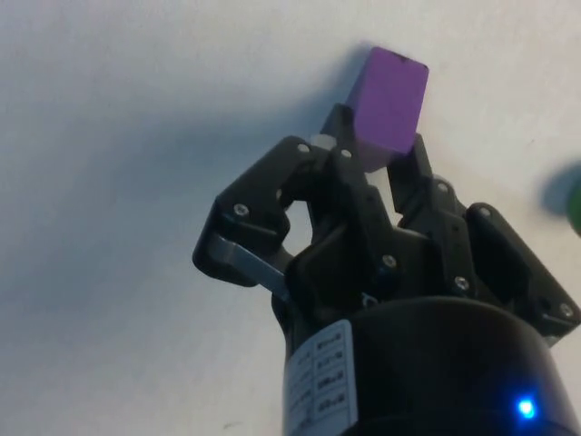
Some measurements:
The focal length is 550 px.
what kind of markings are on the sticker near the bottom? it has rows of small dark print that's too blurry to read.
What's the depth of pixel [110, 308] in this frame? 33.6 cm
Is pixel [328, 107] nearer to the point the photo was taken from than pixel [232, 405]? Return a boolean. true
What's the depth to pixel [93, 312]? 33.8 cm
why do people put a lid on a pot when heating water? a lid keeps the heat and steam in, so the water boils faster.
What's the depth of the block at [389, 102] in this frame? 24.1 cm
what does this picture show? a black robotic gripper with its fingertips around a purple block, over a pale surface.
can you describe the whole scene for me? the view looks down past a black, jointed gripper at a mostly bare, whitish surface. a purple block sits at the fingertips, with soft shadows spreading to the left. part of something green and rounded peeks in at the right edge.
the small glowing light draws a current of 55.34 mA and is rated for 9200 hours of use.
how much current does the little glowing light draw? the little light draws 55.34 mA.
